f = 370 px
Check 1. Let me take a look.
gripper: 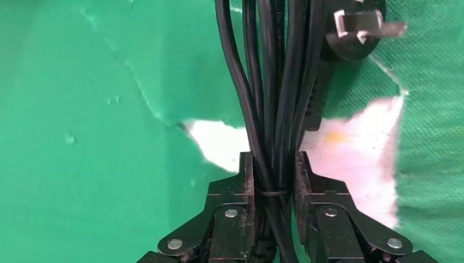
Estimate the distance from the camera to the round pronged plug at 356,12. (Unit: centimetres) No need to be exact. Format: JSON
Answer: {"result_cm": 15}
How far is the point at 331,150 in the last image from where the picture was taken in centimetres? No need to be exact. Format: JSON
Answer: {"result_cm": 19}
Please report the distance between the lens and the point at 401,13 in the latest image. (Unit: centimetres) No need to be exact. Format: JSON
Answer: {"result_cm": 17}
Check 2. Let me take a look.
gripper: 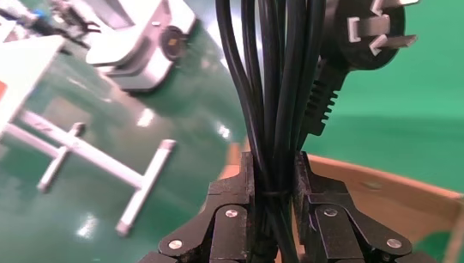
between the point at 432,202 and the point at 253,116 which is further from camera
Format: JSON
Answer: {"result": "point at 432,202"}
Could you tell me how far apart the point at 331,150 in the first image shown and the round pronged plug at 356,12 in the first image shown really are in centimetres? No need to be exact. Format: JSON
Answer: {"result_cm": 7}
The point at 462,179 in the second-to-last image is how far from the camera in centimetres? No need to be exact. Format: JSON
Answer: {"result_cm": 17}
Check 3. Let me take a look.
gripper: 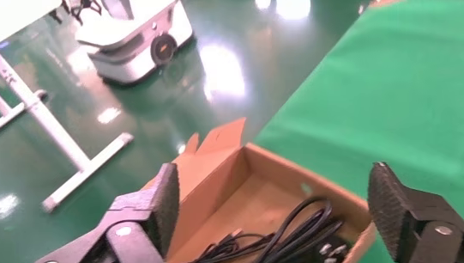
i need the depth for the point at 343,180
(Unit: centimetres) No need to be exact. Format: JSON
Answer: {"result_cm": 44}
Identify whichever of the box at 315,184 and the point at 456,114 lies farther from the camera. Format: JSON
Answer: {"result": "point at 456,114"}
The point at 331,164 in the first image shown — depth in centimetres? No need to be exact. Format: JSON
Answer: {"result_cm": 19}
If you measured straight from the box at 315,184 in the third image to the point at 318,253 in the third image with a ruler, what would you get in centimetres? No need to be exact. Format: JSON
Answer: {"result_cm": 7}
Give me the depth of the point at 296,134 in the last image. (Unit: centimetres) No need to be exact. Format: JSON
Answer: {"result_cm": 51}
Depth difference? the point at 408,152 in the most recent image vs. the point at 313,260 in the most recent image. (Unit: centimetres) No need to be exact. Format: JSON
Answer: {"result_cm": 7}
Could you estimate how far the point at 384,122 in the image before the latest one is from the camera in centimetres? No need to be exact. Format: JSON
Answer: {"result_cm": 41}
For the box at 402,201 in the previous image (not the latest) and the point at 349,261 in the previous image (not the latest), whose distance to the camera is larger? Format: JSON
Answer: {"result": "box at 402,201 in the previous image (not the latest)"}
